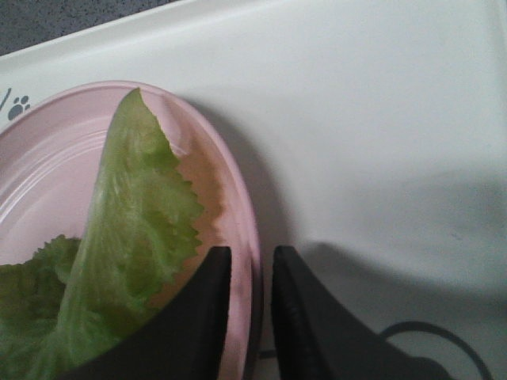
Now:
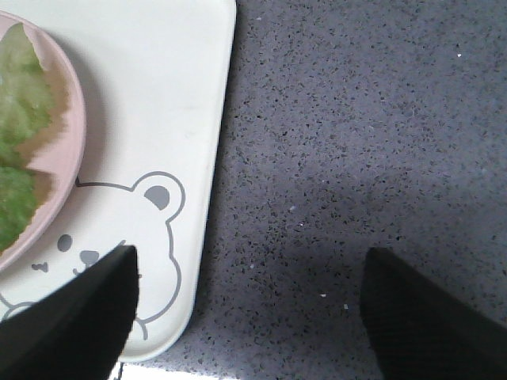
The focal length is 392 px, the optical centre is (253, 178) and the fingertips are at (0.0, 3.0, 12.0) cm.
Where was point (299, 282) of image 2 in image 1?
out of view
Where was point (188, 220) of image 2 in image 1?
out of view
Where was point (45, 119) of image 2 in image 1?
[191, 241]
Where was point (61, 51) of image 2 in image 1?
[203, 120]
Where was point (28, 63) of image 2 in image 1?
[154, 151]
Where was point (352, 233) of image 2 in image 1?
out of view
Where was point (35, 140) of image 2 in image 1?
[178, 285]
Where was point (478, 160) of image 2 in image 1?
out of view
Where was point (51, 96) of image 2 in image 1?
[195, 198]
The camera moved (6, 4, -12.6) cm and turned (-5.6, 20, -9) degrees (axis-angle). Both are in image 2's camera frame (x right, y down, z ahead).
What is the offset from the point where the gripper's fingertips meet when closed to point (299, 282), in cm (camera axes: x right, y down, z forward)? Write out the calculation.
Match in image 1: out of view, so can't triangulate
Estimated depth ≈ 24.0 cm
Right of the camera = (x − centre x) × depth / focal length = (299 − 253) × 24.0 / 392 = 2.8 cm
Down from the camera = (y − centre y) × depth / focal length = (282 − 178) × 24.0 / 392 = 6.4 cm
Offset = (right, down, depth) − fingertips = (2.8, 6.4, 24.0) − (0.0, 3.0, 12.0) = (2.8, 3.4, 12.0) cm
Between the fingers? no
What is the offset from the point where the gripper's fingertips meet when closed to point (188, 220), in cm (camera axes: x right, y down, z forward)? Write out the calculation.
Match in image 1: out of view, so can't triangulate
Estimated depth ≈ 24.9 cm
Right of the camera = (x − centre x) × depth / focal length = (188 − 253) × 24.9 / 392 = -4.1 cm
Down from the camera = (y − centre y) × depth / focal length = (220 − 178) × 24.9 / 392 = 2.7 cm
Offset = (right, down, depth) − fingertips = (-4.1, 2.7, 24.9) − (0.0, 3.0, 12.0) = (-4.1, -0.3, 12.9) cm
Between the fingers? no
